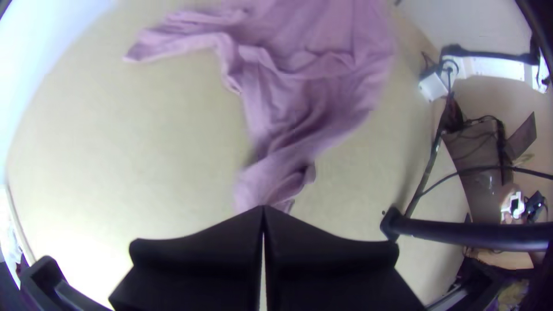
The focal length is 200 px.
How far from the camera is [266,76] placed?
264mm

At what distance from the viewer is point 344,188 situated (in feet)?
0.872

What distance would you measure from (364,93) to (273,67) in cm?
16.3

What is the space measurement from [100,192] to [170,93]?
18.2 centimetres

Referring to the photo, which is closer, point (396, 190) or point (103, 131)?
point (103, 131)

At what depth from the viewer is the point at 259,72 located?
0.264 metres

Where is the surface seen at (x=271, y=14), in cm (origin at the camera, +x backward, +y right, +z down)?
(-29.2, 1.5, -26.3)

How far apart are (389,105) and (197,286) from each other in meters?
0.385

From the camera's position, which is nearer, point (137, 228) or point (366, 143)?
point (137, 228)

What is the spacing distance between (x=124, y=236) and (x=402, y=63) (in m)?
0.622

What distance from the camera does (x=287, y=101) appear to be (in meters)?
0.263

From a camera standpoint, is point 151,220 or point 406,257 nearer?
point 151,220

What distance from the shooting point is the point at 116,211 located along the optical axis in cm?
21.8

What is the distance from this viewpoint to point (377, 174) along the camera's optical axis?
27.7 centimetres

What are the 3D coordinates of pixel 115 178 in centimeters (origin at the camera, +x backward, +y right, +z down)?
(-22.5, -20.8, 2.7)

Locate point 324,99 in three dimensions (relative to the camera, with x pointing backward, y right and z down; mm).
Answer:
(-277, 92, -89)

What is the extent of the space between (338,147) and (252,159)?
0.412 ft

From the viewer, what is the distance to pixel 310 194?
0.258m

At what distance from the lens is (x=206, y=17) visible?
277mm

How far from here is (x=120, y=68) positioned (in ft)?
0.816

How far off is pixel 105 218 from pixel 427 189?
1.750 ft
